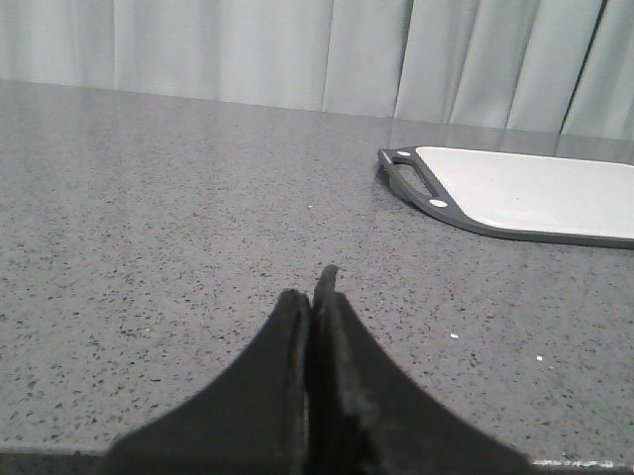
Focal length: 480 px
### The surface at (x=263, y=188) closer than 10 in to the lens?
No.

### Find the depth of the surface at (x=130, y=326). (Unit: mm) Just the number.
243

